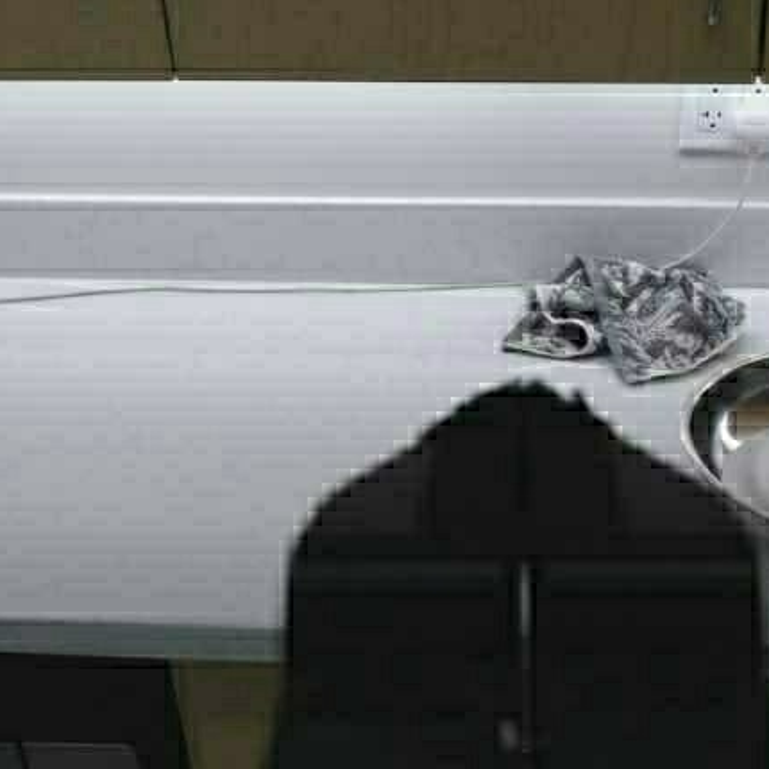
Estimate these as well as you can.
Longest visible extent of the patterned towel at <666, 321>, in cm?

20.4 centimeters

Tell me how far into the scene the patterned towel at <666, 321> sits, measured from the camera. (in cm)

114.8 centimeters

